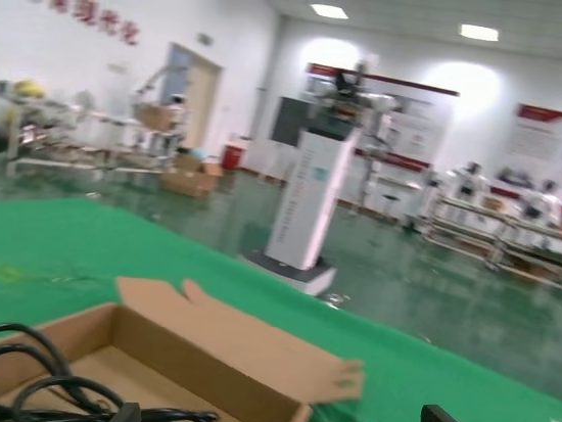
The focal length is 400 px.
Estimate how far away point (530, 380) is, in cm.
261.9
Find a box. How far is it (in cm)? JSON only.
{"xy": [192, 178], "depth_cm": 514.9}
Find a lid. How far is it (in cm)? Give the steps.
Position in the image: (290, 365)
Edge pixels: (117, 280), (359, 396)
Size in the image = √((359 − 117)² + (396 − 280)²) = 268 px
Real size ≈ 31.4 cm
Depth = focal length × real size / size in the image = 400 × 31.4 / 268 = 46.9 cm
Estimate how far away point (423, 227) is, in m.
6.05
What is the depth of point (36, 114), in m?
4.37
